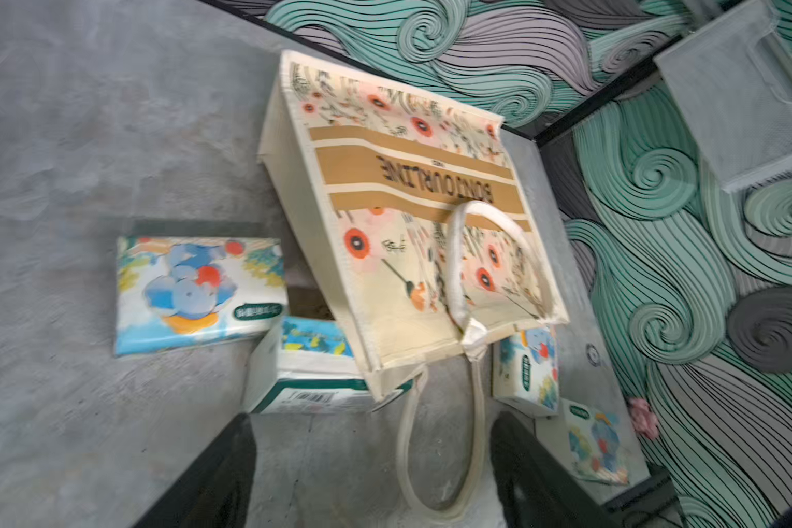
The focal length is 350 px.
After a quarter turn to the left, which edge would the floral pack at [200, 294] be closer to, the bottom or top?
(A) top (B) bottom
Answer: B
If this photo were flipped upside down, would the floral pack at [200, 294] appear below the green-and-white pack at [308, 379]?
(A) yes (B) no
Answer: A
